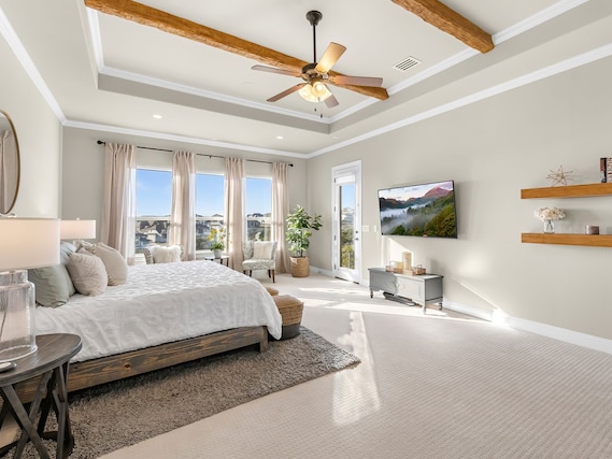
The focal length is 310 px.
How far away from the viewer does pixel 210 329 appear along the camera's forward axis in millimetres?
2680

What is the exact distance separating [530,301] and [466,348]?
1.13m

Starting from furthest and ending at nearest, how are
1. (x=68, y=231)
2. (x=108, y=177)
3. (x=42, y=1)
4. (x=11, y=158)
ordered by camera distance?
(x=108, y=177) → (x=68, y=231) → (x=11, y=158) → (x=42, y=1)

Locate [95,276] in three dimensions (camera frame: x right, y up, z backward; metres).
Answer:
(-1.79, -0.40, -2.58)

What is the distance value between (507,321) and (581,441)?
2.11 meters

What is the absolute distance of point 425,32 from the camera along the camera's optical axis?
3.19 m

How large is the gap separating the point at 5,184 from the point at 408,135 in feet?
16.6

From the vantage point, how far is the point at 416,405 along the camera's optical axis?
86.2 inches

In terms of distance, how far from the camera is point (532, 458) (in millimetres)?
1707

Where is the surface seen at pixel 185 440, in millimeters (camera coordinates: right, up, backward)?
(-733, -1284, -1857)

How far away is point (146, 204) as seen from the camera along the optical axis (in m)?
6.10

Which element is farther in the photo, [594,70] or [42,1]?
[594,70]

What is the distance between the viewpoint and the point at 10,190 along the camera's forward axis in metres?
2.81

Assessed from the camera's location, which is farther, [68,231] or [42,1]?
[68,231]

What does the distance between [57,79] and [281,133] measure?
330cm

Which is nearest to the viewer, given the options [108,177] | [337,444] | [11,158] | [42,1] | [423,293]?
[337,444]

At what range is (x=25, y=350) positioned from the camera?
1.57 meters

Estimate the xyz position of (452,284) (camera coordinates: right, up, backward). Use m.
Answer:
(2.11, -0.79, -4.41)

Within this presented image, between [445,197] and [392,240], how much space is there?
1309 mm

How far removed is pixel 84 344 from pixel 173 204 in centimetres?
419

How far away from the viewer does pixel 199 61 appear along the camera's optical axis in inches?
147

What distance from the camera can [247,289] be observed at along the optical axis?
2929 millimetres
